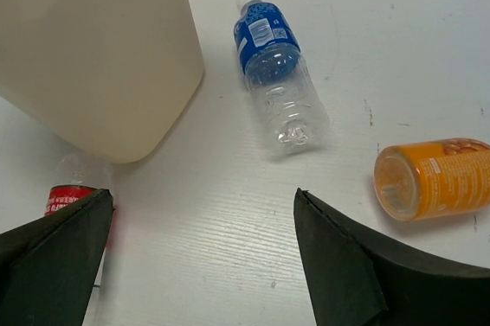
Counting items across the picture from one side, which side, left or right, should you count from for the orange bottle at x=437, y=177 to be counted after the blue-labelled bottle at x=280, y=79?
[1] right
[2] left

[2] left

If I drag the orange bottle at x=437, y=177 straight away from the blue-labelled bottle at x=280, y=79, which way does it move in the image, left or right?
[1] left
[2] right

[2] right

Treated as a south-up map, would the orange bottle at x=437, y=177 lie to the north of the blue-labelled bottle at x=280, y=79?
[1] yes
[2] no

[1] yes

